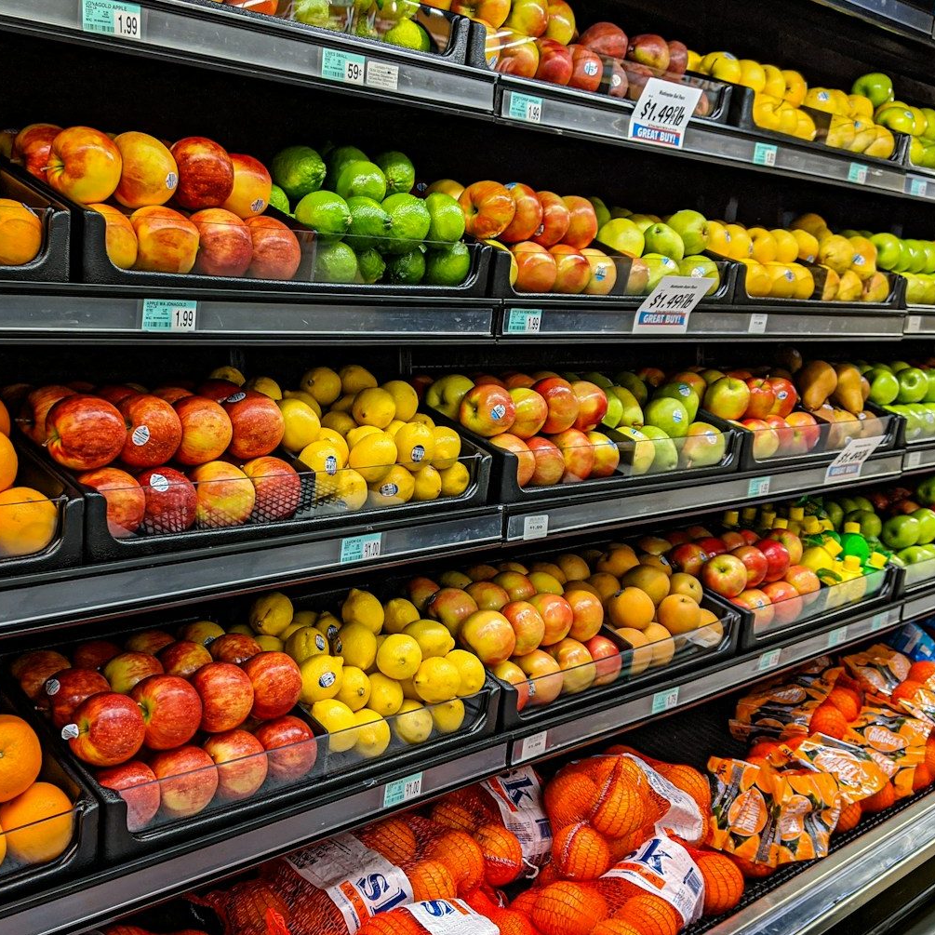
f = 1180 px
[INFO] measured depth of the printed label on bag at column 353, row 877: 124.7 centimeters.
